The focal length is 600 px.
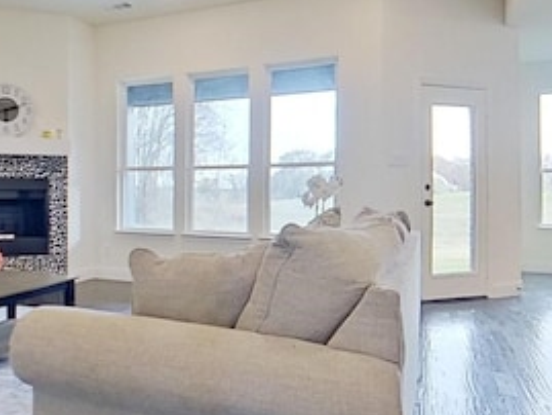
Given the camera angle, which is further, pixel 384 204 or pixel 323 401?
pixel 384 204

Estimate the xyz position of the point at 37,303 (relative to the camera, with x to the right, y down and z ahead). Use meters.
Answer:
(-2.06, 0.84, 4.93)

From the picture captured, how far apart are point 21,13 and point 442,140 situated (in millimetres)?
4515

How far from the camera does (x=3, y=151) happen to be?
5.89m

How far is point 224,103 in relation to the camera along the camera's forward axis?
6.60 meters

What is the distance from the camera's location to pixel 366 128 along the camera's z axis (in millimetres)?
6038

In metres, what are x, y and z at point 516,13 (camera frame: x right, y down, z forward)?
(2.14, -1.82, 6.27)

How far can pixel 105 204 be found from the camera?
268 inches

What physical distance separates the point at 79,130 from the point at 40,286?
3.46 meters

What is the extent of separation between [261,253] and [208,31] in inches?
200

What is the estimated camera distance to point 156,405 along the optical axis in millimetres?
1551

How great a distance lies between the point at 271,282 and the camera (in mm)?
1748

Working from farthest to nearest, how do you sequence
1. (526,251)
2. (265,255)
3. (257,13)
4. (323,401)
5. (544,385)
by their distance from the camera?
(526,251)
(257,13)
(544,385)
(265,255)
(323,401)

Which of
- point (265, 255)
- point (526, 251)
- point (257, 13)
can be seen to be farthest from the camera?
point (526, 251)

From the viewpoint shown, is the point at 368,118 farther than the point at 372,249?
Yes

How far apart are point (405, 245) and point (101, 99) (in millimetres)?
5065

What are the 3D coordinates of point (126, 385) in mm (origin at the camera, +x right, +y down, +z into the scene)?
(-398, 471, 1560)

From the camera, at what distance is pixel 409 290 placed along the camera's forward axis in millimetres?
2627

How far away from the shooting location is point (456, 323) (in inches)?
206

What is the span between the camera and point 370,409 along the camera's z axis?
1.40m

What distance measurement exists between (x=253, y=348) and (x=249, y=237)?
4961 millimetres

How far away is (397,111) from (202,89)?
2.03 meters

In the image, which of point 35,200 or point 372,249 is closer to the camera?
point 372,249
